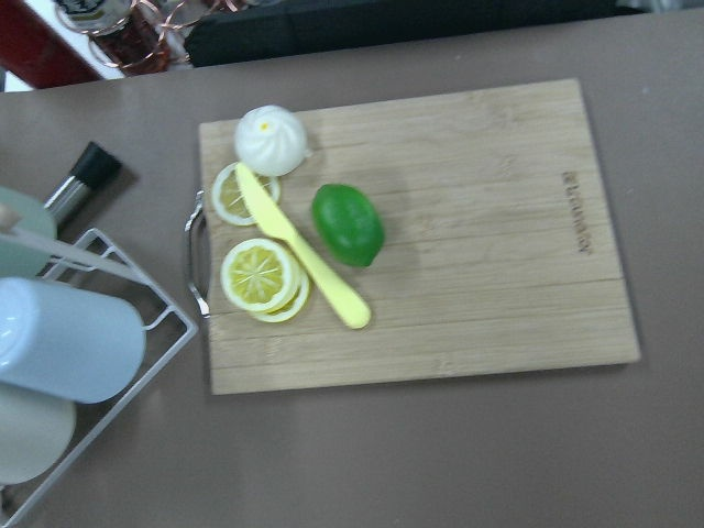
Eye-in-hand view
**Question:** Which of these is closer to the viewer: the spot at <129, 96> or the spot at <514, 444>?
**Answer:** The spot at <514, 444>.

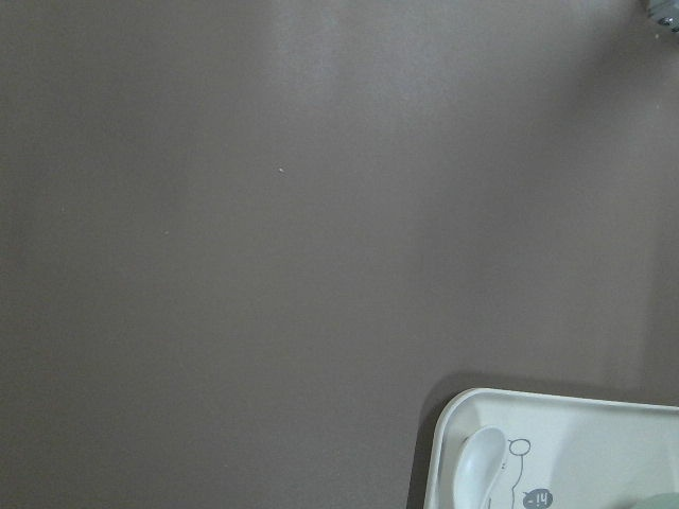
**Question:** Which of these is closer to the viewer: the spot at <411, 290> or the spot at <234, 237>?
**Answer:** The spot at <234, 237>.

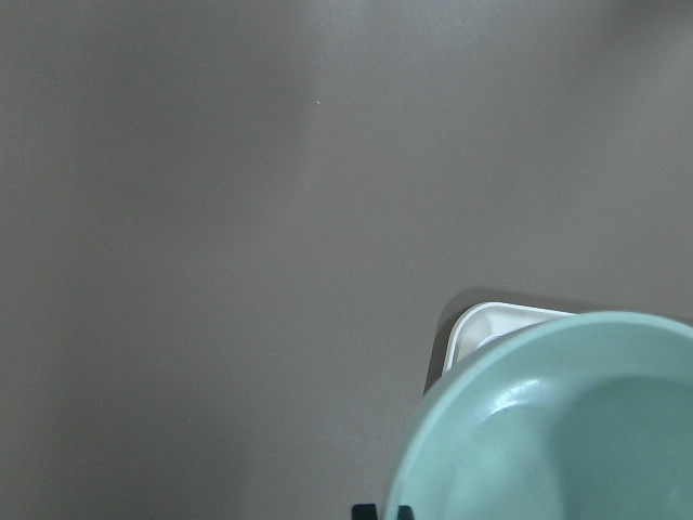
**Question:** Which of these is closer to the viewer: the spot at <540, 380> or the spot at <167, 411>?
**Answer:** The spot at <540, 380>.

